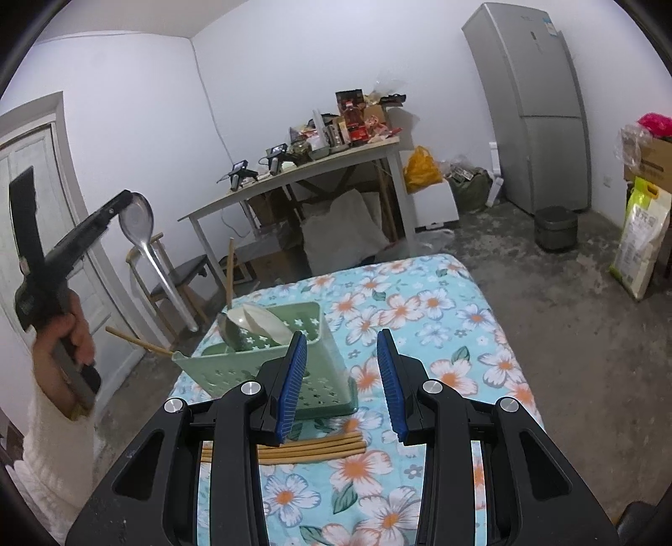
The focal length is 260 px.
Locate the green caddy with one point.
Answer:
(269, 356)

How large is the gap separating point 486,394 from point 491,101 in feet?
7.280

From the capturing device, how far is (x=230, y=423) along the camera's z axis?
0.060 metres

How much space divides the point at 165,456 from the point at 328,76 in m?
2.444

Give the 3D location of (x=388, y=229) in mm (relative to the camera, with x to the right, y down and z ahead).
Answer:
(297, -316, 1696)

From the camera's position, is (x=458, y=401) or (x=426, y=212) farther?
(x=426, y=212)

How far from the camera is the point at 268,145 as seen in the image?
2.169 metres

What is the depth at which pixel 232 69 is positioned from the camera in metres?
1.778

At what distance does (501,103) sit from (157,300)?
2.719 meters

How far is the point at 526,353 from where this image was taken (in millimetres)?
731

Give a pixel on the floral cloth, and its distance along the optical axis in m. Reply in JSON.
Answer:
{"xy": [420, 315], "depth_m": 0.369}

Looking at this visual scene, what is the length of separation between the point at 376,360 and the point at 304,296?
0.764ft

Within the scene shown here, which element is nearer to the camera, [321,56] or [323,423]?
[323,423]

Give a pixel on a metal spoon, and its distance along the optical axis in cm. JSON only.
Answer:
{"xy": [145, 239], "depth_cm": 22.0}

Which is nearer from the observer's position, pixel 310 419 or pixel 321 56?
pixel 310 419

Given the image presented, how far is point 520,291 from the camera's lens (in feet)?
3.251

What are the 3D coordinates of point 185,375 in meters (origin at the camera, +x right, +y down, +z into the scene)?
(-0.317, 0.199, 0.418)

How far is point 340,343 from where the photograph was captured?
1.261 feet

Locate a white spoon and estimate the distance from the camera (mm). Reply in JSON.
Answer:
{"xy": [261, 321], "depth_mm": 242}

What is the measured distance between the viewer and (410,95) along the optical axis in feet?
5.557

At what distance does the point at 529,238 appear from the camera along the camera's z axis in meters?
1.309
